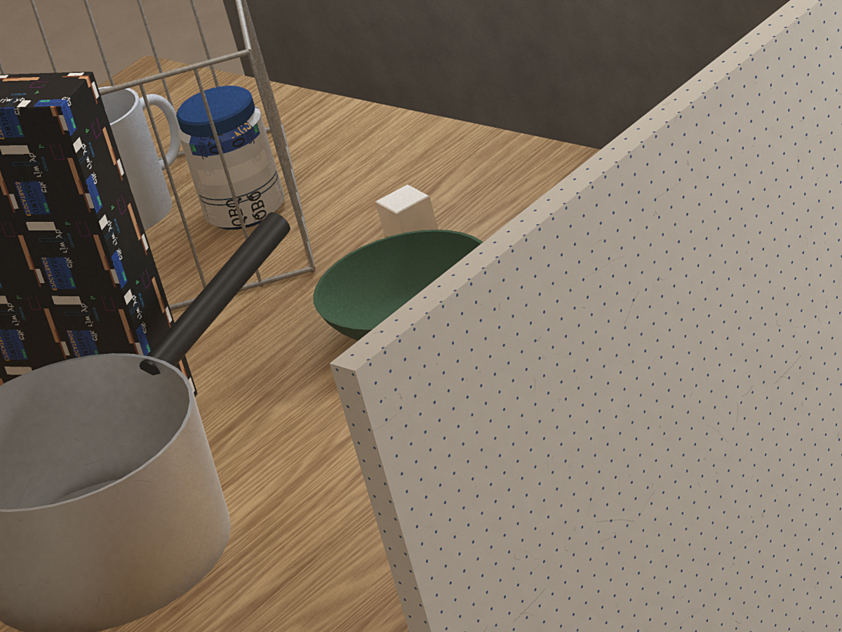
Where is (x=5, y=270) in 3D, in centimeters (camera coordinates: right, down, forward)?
(-32.7, -3.6, 227.9)

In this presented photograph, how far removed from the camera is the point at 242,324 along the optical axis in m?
2.432

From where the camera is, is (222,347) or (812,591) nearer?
(812,591)

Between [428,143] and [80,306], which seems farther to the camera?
[428,143]

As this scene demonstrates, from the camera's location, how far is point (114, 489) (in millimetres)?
2049

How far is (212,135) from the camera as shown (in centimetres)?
252.6

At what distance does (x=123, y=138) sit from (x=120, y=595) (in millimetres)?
605

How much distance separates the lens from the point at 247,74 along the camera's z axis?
120.64 inches

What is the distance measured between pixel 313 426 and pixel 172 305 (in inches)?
10.26

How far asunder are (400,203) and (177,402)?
36.8 cm

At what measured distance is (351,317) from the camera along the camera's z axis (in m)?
2.379

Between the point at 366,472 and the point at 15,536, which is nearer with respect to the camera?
the point at 366,472

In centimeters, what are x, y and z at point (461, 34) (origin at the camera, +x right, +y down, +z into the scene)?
(3.9, -27.1, 279.3)

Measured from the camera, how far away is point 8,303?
7.536ft

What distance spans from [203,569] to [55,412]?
19.4cm

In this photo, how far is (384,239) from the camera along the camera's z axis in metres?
2.415

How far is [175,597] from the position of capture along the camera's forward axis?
211.3 cm

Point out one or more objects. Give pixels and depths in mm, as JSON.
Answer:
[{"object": "jar", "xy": [238, 154], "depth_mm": 2536}]
